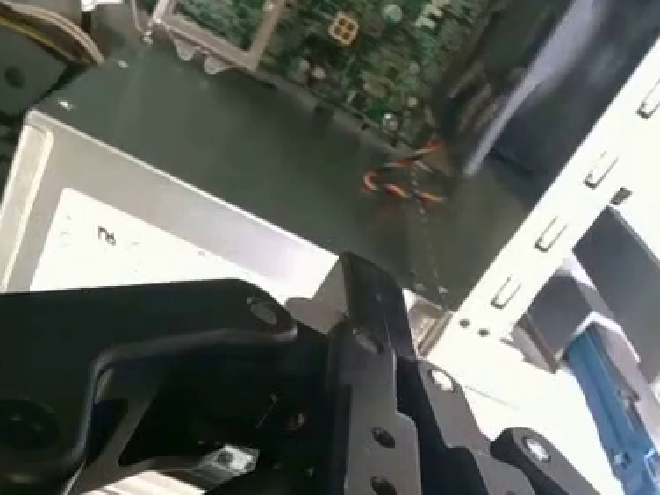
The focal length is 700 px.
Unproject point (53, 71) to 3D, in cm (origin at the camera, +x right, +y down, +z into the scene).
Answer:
(-13.5, -8.6, 34.9)

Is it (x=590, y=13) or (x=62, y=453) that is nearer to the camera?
(x=62, y=453)

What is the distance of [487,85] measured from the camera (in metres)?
0.233

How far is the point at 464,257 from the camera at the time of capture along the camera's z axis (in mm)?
236

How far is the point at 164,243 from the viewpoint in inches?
8.66

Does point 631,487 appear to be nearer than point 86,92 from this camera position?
No

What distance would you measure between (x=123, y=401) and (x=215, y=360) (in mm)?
14

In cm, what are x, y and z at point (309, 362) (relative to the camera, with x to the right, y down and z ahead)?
(-0.3, 1.8, 11.0)

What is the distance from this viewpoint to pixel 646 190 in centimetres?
36.5

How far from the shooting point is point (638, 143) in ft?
0.612

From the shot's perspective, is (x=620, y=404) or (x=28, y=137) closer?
(x=28, y=137)

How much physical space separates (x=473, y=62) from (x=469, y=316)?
0.104 meters

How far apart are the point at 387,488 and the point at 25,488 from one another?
40 millimetres

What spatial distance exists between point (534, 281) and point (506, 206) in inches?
1.06

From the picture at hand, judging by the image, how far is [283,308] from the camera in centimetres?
11.6

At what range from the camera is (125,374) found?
8.8cm

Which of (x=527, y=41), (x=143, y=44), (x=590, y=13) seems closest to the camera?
(x=590, y=13)

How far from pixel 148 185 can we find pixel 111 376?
0.133 meters

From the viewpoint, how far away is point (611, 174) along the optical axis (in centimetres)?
19.0

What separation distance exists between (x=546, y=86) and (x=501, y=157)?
2.3 centimetres

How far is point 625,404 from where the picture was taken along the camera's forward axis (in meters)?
0.315

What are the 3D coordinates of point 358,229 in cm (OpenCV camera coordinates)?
(1.0, -0.6, 24.7)

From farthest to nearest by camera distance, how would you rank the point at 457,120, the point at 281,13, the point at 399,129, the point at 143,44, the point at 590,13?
1. the point at 399,129
2. the point at 281,13
3. the point at 143,44
4. the point at 457,120
5. the point at 590,13
